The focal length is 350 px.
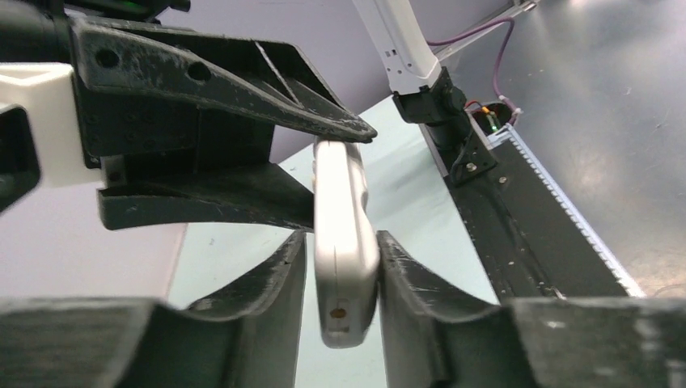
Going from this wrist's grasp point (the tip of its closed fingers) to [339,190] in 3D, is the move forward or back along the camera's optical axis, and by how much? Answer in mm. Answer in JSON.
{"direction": "back", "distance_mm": 20}

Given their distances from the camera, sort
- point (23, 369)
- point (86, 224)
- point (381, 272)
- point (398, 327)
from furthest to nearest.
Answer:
point (86, 224) > point (381, 272) > point (398, 327) > point (23, 369)

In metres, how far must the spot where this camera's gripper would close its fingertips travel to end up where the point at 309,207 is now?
0.047

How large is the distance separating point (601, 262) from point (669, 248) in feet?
0.197

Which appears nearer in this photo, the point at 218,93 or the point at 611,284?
the point at 218,93

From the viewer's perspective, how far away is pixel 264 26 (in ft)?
2.379

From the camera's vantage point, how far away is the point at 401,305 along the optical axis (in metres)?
0.083

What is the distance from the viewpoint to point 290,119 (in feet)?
0.506

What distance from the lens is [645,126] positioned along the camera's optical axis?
1.436 ft

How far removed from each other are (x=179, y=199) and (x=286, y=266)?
0.328ft

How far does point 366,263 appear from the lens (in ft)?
0.358

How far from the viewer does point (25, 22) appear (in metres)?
0.177

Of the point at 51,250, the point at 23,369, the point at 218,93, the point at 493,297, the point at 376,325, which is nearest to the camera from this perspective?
the point at 23,369

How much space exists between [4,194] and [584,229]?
0.502 m

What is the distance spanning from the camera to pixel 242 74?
0.177 metres

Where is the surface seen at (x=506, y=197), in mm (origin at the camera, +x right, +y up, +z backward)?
(225, -4, -485)

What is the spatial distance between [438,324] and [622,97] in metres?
0.585

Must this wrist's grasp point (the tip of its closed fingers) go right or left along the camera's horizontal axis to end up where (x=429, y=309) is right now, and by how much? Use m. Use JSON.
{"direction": "right", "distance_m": 0.019}

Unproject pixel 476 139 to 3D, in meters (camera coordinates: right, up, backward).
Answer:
(0.211, 0.089, -0.563)

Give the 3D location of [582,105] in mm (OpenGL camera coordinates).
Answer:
(346, 131, -505)

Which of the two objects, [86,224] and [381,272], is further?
[86,224]

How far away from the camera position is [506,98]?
597mm

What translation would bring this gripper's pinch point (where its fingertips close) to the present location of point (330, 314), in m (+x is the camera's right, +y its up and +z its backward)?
(-0.003, -0.020, 0.035)

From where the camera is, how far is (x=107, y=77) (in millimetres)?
137

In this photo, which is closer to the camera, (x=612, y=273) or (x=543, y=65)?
(x=612, y=273)

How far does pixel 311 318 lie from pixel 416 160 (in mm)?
328

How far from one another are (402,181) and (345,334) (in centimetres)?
51.7
